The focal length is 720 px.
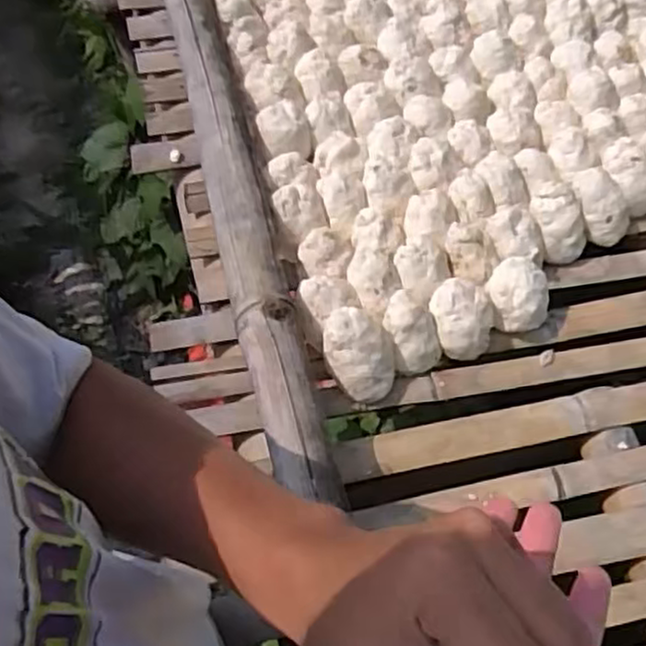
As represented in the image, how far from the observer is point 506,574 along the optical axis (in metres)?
0.243

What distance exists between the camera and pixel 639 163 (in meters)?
0.863

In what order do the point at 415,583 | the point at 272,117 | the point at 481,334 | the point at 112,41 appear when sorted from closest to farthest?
the point at 415,583 → the point at 481,334 → the point at 272,117 → the point at 112,41

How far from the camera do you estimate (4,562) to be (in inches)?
9.43

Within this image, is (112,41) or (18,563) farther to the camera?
(112,41)

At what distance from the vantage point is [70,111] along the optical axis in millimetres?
2014

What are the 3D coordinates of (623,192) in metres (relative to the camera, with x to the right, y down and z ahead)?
(0.366, -0.159, 0.866)

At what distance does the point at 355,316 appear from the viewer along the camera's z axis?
71.0 centimetres

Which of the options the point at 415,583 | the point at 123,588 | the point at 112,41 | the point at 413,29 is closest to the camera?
the point at 415,583

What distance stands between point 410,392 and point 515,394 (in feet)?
0.370

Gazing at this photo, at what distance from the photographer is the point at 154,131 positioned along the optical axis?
0.983 meters

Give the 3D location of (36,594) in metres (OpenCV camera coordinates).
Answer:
(-0.097, 0.093, 0.247)

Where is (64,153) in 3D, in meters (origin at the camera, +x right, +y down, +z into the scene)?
(-0.692, -0.455, 2.004)

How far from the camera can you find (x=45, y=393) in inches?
14.92

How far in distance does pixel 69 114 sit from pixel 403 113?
139.3 cm

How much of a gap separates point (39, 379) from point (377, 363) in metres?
0.389

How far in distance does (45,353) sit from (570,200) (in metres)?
0.642

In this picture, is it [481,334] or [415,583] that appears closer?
[415,583]

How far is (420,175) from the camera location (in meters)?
0.845

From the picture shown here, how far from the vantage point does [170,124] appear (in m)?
0.979

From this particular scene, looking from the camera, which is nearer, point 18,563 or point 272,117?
point 18,563

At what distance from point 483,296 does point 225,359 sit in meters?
0.285

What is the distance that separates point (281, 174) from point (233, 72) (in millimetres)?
168
